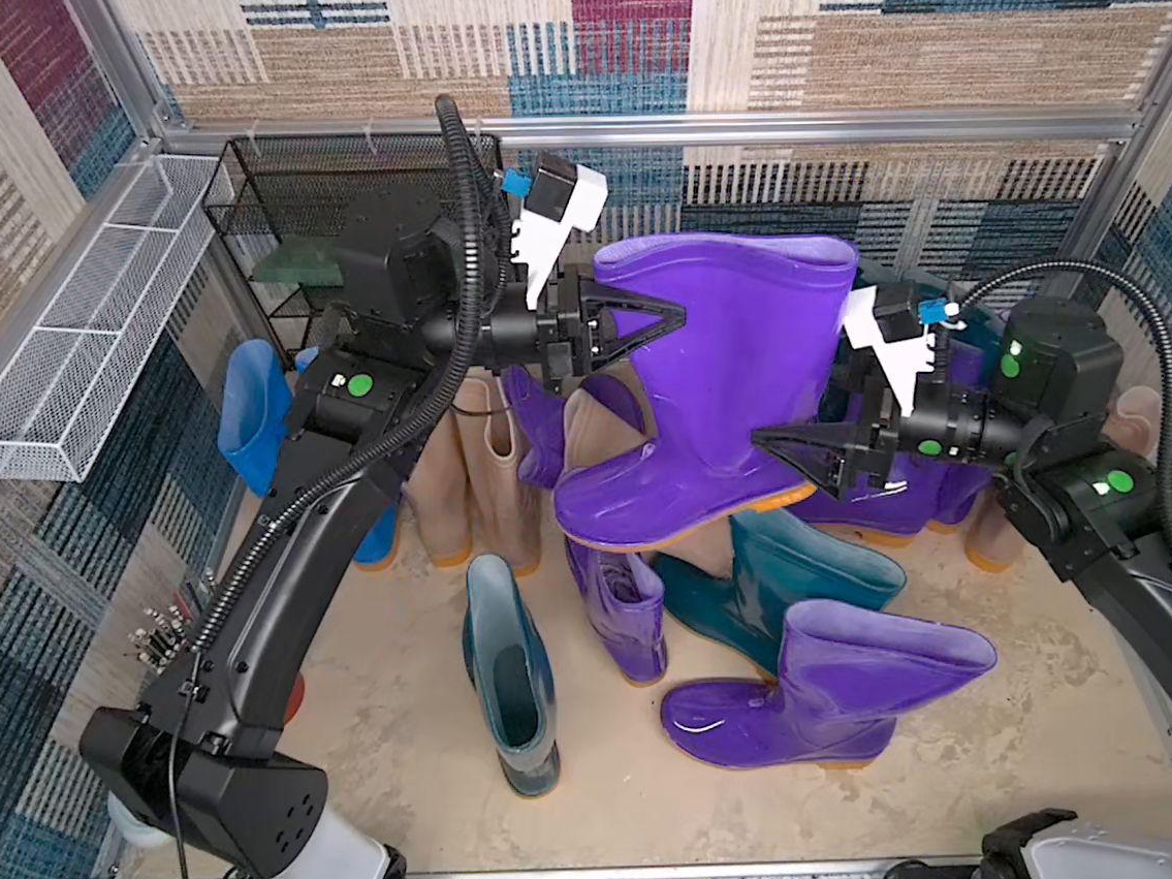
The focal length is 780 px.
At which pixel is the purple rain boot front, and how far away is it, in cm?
(872, 656), 64.2 cm
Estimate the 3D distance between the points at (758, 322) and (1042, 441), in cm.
19.9
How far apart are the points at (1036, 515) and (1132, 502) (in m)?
0.056
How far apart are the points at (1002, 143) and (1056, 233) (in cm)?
19.0
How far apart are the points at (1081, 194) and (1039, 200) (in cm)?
5.4
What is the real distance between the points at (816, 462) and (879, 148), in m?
0.613
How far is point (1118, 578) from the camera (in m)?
0.470
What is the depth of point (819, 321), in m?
0.512
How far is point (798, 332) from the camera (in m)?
0.517
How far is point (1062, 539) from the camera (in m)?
0.494
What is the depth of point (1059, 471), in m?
0.509
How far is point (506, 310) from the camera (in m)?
0.526
